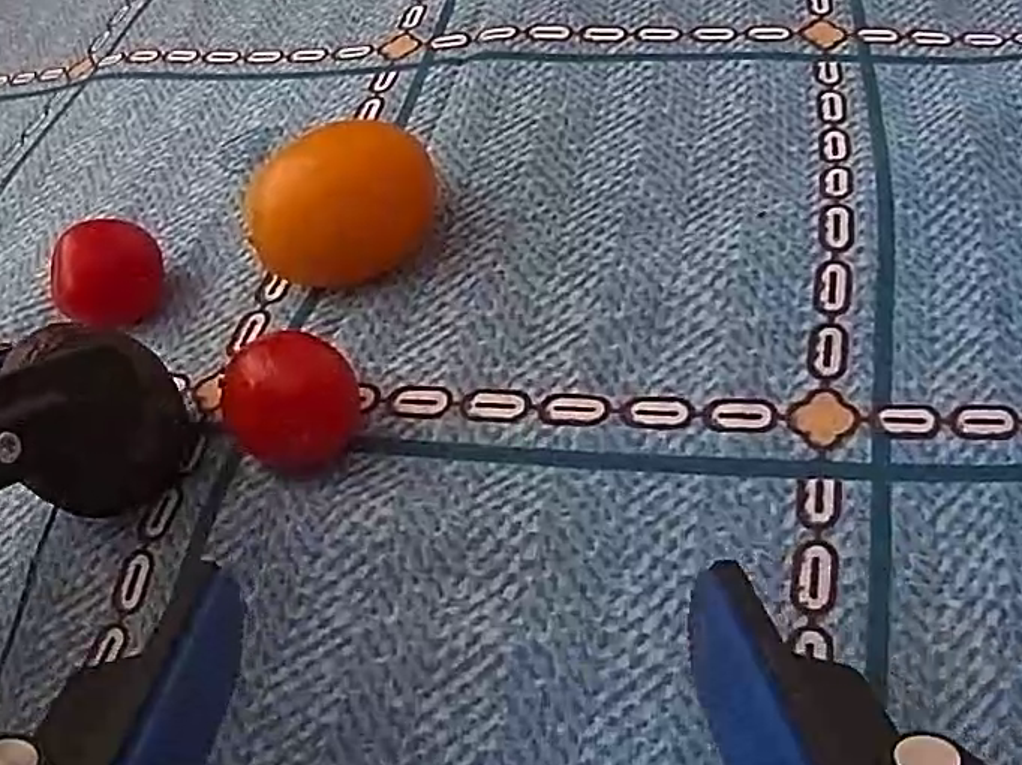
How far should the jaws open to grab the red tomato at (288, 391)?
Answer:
around 1 inch
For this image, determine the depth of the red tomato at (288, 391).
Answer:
around 7 inches
